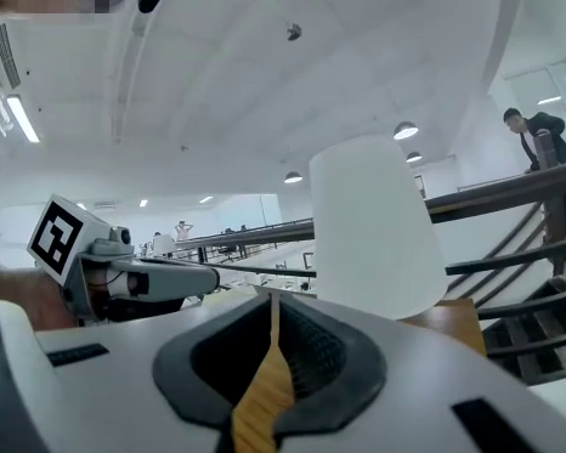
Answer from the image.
distance camera the spot at (300, 94)
A: 6.12 m B: 3.33 m
B: 3.33 m
distance camera the spot at (216, 84)
A: 2.65 m B: 1.49 m
A: 2.65 m
distance camera the spot at (405, 63)
A: 2.44 m B: 4.57 m
A: 2.44 m
distance camera the spot at (249, 71)
A: 2.52 m B: 4.14 m C: 6.81 m D: 1.53 m
A: 2.52 m
